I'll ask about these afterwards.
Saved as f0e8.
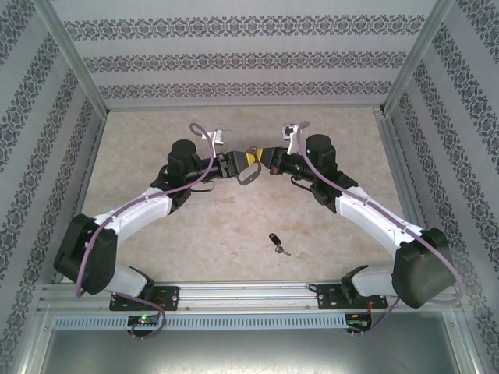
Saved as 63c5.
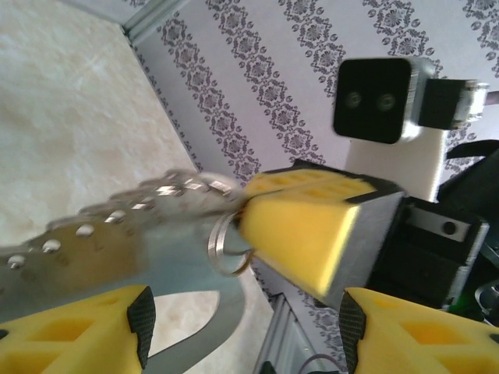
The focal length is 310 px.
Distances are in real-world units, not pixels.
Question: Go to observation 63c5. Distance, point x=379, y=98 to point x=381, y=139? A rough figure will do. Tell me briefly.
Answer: The estimated distance from point x=381, y=139 to point x=379, y=98 is 0.02 m.

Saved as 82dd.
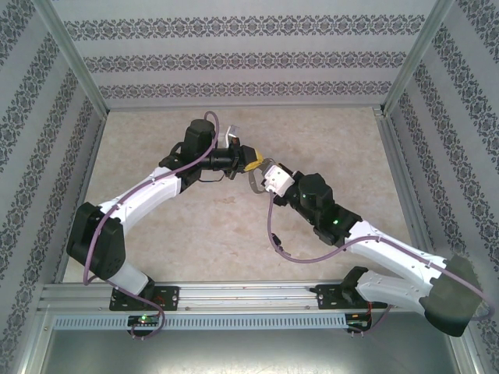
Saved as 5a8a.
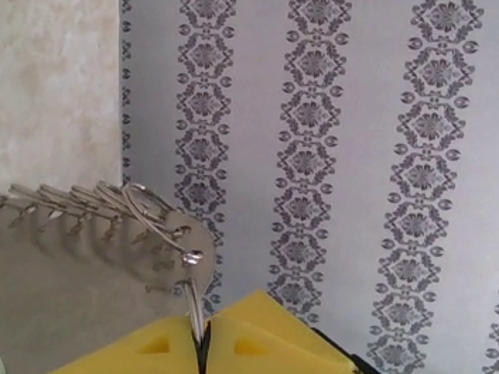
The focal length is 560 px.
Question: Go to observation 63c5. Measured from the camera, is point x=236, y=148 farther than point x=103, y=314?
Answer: yes

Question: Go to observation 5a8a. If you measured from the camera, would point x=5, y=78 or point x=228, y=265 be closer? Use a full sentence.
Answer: Between point x=5, y=78 and point x=228, y=265, the lens is nearest to point x=5, y=78.

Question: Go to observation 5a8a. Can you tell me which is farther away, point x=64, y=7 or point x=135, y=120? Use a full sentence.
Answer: Seen from the camera, of point x=64, y=7 and point x=135, y=120 the further one is point x=135, y=120.

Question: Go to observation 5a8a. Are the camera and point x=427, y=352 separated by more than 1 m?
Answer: no

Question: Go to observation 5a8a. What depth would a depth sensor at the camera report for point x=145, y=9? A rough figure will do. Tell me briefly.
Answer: The distance between the lens and point x=145, y=9 is 0.67 m.

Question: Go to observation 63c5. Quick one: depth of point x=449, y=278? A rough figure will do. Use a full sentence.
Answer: The distance between the camera and point x=449, y=278 comes out to 0.13 m.

